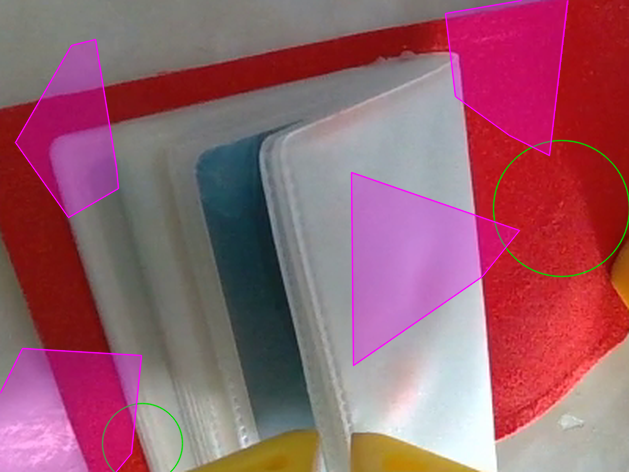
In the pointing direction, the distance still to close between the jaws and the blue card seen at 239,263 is 14 millimetres.
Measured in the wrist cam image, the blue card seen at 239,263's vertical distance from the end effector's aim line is 27 millimetres up.
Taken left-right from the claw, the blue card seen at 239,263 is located 15 millimetres left.
